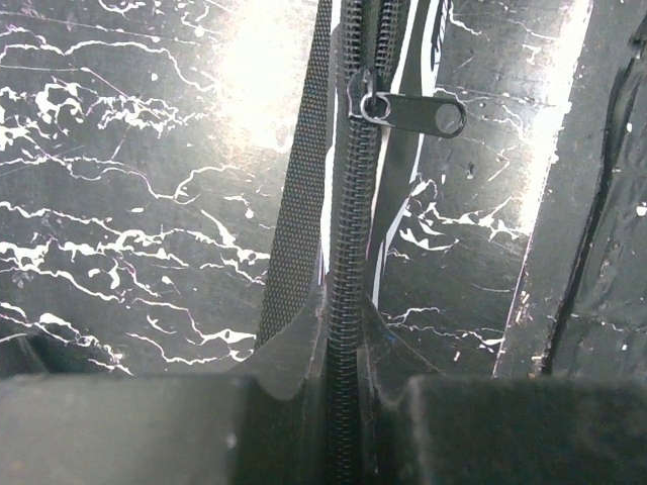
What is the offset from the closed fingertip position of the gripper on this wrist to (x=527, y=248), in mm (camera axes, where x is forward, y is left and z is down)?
(133, -128, -15)

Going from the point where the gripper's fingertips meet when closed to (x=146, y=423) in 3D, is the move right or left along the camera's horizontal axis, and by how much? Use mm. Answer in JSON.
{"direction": "left", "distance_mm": 19}

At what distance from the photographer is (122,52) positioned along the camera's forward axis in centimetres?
34.1

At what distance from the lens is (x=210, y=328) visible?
35.1 cm

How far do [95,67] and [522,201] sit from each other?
33.2cm

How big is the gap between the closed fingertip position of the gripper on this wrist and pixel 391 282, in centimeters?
16.5

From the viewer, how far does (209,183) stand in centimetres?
33.6

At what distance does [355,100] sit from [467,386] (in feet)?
0.25

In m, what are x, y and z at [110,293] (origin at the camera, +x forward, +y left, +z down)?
(0.372, 0.176, 0.042)

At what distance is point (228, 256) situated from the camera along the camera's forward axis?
13.35 inches

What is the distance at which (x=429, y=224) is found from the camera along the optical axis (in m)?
0.30

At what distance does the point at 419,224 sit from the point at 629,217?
0.13 m

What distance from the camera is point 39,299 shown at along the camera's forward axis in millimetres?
392

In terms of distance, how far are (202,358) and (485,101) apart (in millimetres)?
284

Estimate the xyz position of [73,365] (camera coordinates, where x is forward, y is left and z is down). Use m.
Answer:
(0.391, 0.218, 0.107)

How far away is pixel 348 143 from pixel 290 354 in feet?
0.15

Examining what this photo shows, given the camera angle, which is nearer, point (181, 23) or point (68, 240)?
point (181, 23)

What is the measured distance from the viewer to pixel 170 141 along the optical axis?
1.115 ft

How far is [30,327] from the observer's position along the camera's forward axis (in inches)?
15.68

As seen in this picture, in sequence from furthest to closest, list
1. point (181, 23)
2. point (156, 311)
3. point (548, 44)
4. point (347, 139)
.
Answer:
point (156, 311), point (181, 23), point (548, 44), point (347, 139)

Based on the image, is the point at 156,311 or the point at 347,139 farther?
the point at 156,311

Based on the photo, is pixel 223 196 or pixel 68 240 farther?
pixel 68 240

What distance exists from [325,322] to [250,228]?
232mm

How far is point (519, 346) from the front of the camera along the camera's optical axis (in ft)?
0.98

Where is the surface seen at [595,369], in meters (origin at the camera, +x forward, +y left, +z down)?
(0.282, -0.184, 0.086)

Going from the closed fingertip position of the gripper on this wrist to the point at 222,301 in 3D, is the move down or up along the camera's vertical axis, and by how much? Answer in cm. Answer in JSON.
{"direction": "down", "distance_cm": 2.7}

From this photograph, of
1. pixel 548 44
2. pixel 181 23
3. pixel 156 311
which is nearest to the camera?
pixel 548 44
